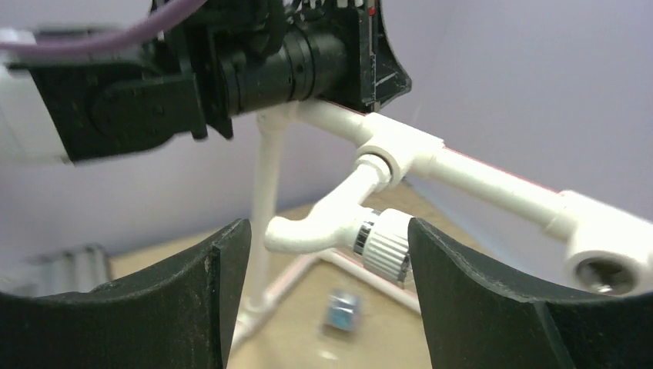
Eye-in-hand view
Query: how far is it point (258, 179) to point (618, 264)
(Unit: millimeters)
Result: ~306 mm
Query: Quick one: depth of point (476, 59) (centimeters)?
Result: ~69.9 cm
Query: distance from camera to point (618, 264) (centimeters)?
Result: ~18.4 cm
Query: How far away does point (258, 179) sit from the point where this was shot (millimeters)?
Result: ~366 mm
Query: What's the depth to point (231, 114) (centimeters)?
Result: ~22.5 cm
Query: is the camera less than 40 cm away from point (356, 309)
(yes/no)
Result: No
